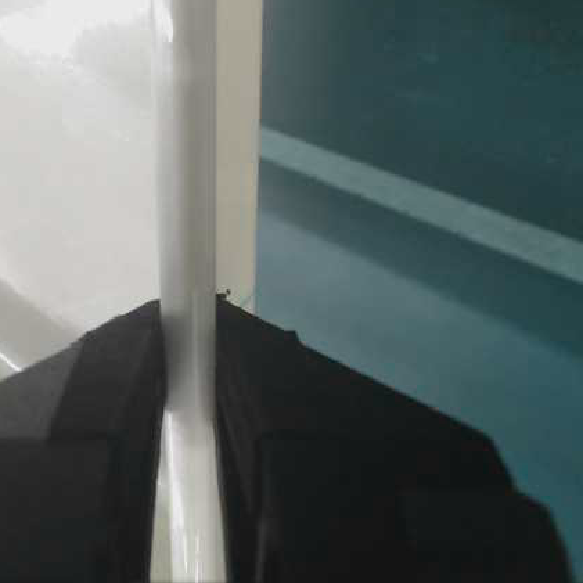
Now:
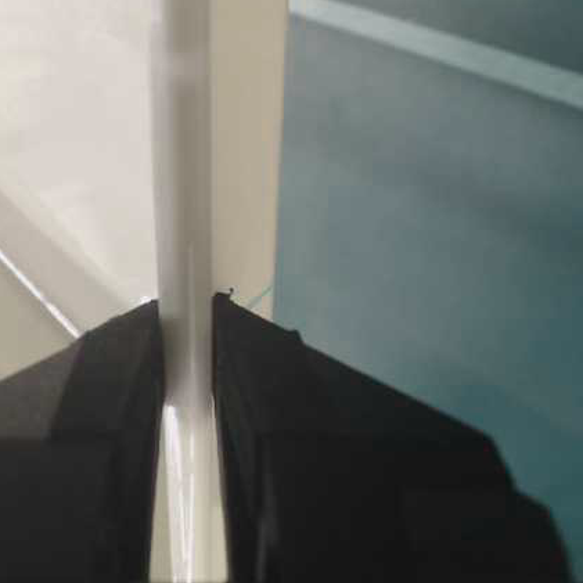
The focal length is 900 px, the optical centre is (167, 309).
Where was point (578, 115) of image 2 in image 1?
[367, 210]
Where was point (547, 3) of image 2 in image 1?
[324, 89]
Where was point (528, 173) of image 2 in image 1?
[326, 270]
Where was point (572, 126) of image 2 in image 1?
[363, 221]
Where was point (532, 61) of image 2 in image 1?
[316, 150]
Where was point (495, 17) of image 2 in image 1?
[276, 102]
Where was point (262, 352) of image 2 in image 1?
on the gripper
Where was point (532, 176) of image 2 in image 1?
[330, 273]
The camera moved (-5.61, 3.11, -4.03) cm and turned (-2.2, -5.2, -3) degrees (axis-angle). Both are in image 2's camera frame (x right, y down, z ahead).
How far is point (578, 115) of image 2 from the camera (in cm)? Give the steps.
In image 1: (367, 210)
Lens distortion: small
Corrected for the turn = (367, 210) rotated by (2.2, 5.2, 3) degrees = (462, 185)
Shift in x = 462 - 578 = -116 px
Pixels from centre = 462 - 167 = 295 px
Depth = (focal length * move right - pixels from centre * move ahead) / shift = (900 * (-5.61) - 295 * (-4.03)) / (-116) = (-5049 - (-1188.85)) / (-116) = -3860.15 / (-116) = 33.3 cm
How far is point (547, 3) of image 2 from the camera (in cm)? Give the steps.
In image 1: (324, 89)
Lens distortion: small
Corrected for the turn = (324, 89) rotated by (2.2, 5.2, 3) degrees = (425, 58)
Shift in x = 425 - 547 = -122 px
Pixels from centre = 425 - 167 = 258 px
Depth = (focal length * move right - pixels from centre * move ahead) / shift = (900 * (-5.61) - 258 * (-4.03)) / (-122) = (-5049 - (-1039.74)) / (-122) = -4009.26 / (-122) = 32.9 cm
